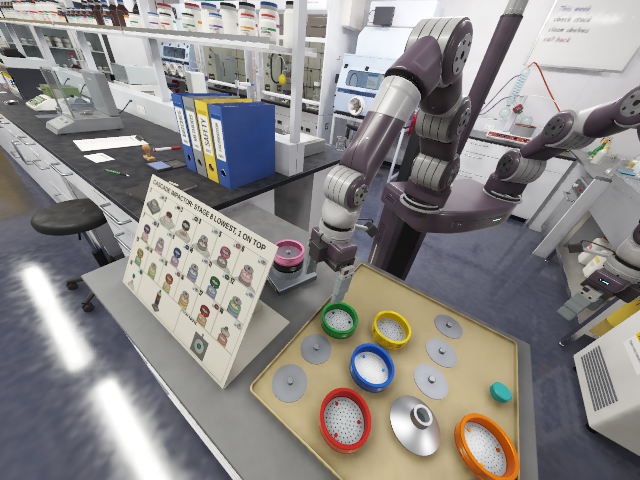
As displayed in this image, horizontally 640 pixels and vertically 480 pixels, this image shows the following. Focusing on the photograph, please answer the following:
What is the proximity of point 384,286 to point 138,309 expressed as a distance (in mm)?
656

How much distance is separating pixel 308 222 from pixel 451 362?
3.890ft

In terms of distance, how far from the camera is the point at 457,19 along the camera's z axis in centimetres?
34.7

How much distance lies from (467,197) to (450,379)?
577 millimetres

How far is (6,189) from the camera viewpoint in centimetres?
235.5

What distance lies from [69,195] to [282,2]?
3.656 meters

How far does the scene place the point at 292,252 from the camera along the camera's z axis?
674mm

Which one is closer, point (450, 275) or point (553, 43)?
point (450, 275)

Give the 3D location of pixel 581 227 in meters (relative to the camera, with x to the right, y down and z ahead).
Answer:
(2.398, -0.115, 2.141)

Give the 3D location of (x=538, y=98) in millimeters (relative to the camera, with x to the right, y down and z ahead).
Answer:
(2717, -1760, 2903)

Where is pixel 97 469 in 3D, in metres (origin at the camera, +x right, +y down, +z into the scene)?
(-0.849, 0.876, 0.891)

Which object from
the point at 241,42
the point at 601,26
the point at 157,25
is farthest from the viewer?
the point at 601,26

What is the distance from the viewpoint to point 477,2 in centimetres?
285.3

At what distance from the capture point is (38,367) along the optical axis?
1.139 metres

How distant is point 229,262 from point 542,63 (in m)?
4.208

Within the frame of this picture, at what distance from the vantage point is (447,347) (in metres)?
0.568

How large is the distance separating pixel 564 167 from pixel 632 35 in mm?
1372

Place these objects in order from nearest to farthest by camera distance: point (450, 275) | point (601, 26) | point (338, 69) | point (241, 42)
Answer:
point (241, 42) → point (450, 275) → point (601, 26) → point (338, 69)

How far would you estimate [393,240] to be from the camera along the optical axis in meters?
1.043

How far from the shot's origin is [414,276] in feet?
6.446

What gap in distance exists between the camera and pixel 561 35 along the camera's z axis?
259.4 centimetres

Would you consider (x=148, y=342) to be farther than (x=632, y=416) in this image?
No

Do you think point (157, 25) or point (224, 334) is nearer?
point (224, 334)
